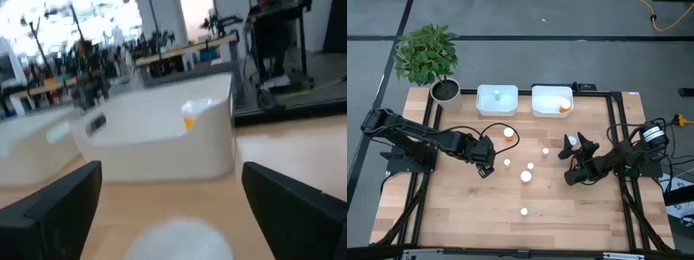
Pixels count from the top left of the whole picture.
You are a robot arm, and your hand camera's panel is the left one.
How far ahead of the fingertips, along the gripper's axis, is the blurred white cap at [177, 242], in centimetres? In the gripper's forward direction, the gap from the tips to the blurred white cap at [177, 242] measures 4.7 cm.
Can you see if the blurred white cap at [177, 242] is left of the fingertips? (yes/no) no
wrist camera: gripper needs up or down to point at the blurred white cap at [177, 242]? In the wrist camera frame, the gripper points at the blurred white cap at [177, 242] by going down.
